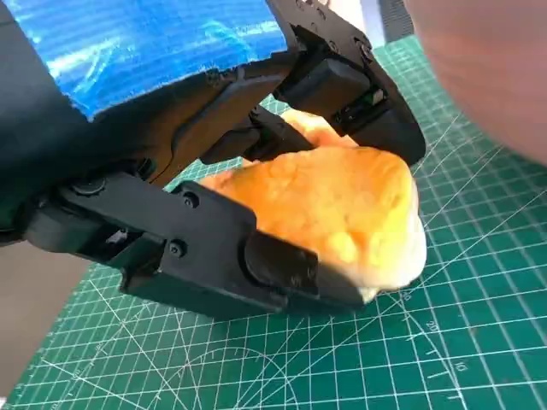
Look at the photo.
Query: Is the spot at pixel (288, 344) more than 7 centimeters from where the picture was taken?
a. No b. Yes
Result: b
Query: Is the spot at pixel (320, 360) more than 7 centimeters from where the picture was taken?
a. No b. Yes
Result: b
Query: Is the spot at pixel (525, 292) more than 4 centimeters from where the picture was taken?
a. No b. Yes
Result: b
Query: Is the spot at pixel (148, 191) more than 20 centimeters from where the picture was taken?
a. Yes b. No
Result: b
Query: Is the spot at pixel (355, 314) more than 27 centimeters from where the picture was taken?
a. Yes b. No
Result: b
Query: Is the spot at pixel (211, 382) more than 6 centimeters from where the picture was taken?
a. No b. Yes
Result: b
